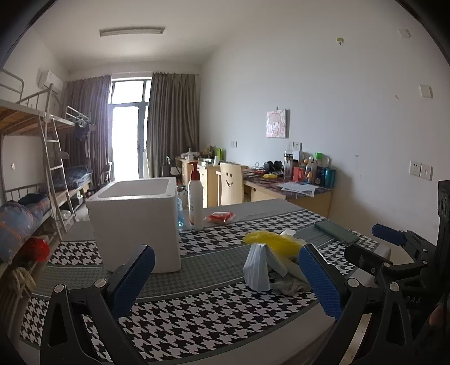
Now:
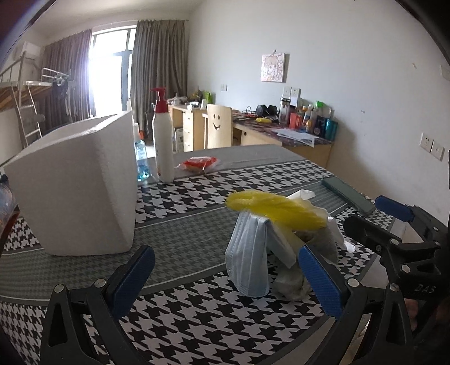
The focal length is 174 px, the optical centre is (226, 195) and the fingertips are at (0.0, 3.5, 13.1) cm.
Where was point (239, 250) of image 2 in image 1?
[251, 264]
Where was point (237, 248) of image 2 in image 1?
[250, 262]
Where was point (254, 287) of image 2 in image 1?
[261, 285]
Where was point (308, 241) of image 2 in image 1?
[295, 261]
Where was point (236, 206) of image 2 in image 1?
[248, 240]
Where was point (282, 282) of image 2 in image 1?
[278, 283]
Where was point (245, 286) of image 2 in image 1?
[255, 285]
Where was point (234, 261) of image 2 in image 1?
[249, 271]
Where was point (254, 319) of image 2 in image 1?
[262, 305]
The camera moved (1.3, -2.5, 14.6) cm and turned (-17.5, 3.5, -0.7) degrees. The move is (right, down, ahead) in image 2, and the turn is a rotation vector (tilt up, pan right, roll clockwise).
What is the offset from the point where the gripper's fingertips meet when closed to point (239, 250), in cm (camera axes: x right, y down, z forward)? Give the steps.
In image 1: (251, 264)
Lens distortion: too large to triangulate
Estimated depth ≈ 16.1 cm
Right of the camera ≈ 1.3 cm
Down from the camera ≈ 5.3 cm
From the fingertips = (right, down, depth) - fingertips = (1.3, 5.3, 16.1) - (0.0, 3.5, 13.1) = (1.3, 1.8, 3.0) cm
Between the fingers? no
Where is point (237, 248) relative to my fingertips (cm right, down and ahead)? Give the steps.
In image 1: (250, 262)
Lens distortion: too large to triangulate
Estimated depth ≈ 16.6 cm
Right of the camera ≈ 1.1 cm
Down from the camera ≈ 5.2 cm
From the fingertips = (right, down, depth) - fingertips = (1.1, 5.2, 16.6) - (0.0, 3.5, 13.1) = (1.1, 1.7, 3.5) cm
Between the fingers? no
